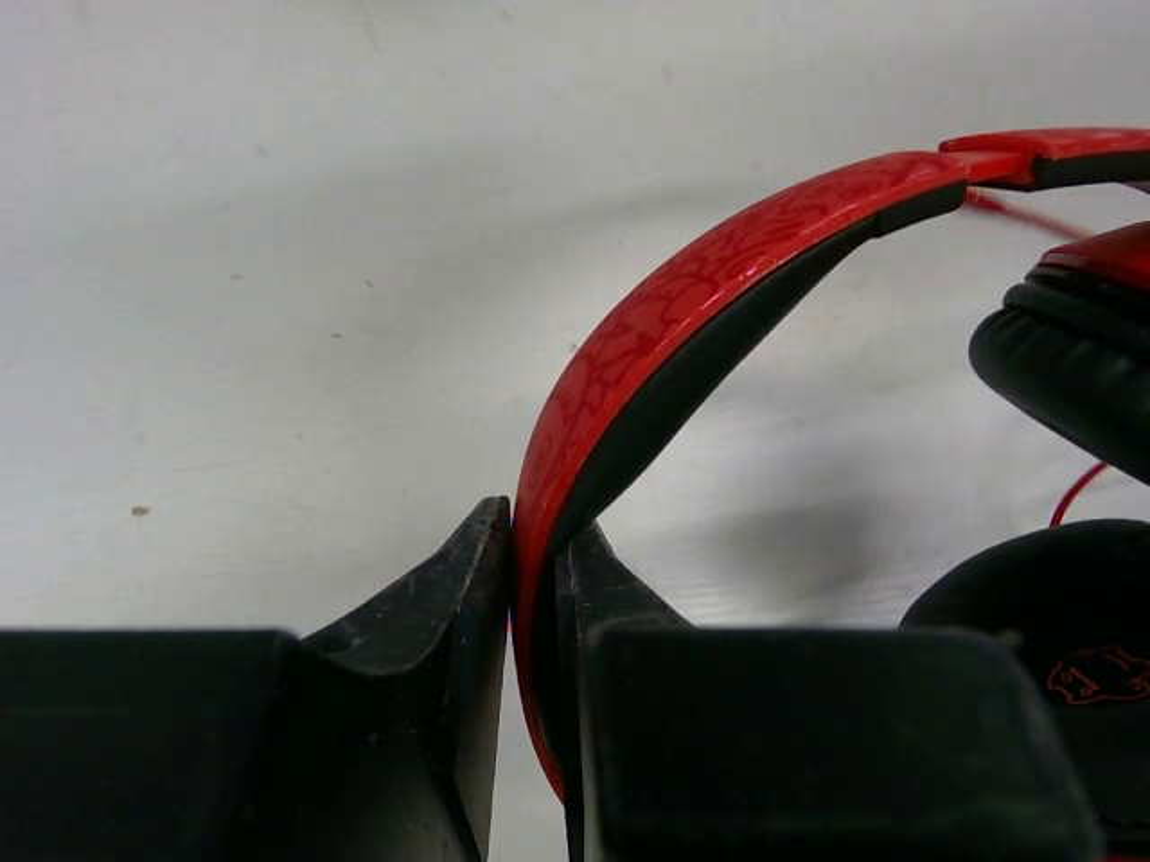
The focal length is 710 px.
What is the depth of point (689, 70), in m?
0.280
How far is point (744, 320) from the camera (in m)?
0.112
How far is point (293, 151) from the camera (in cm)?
28.1
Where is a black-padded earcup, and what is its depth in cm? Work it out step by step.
Position in the image: (1064, 351)
Endpoints: (1050, 426), (1131, 291)
Size in the image = √((1131 - 1050)² + (426 - 291)²) = 157 px
True size ≈ 2.7 cm
Distance = focal length × true size / size in the image = 710 × 2.7 / 157 = 12.2 cm
